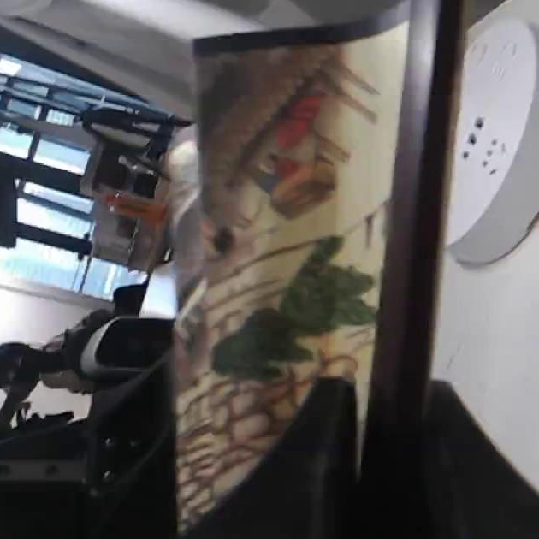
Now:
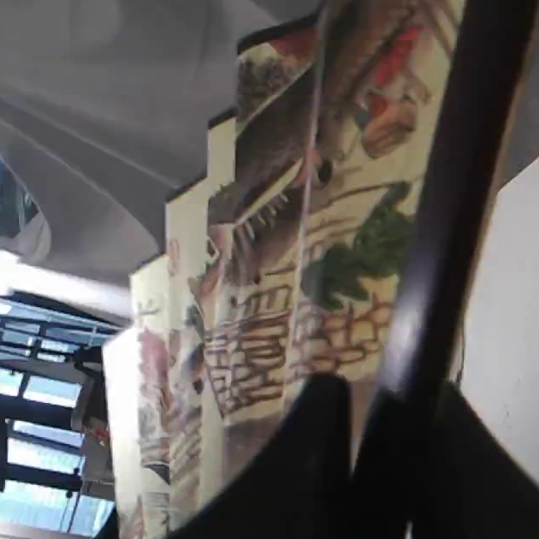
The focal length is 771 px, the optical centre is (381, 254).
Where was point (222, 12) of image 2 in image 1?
out of view
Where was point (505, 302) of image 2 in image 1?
out of view
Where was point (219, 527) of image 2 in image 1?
on the gripper
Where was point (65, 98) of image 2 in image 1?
out of view
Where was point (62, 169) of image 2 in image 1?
out of view
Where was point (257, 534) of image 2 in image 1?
on the gripper
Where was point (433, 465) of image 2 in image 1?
on the gripper
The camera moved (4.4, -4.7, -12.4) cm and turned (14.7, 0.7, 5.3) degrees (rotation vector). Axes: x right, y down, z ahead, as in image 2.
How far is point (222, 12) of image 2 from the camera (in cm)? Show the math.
Match in image 1: out of view, so can't triangulate
Depth by eye ≈ 161.4 cm
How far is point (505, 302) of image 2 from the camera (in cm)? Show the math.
Match in image 1: out of view, so can't triangulate
Depth by eye ≈ 49.7 cm
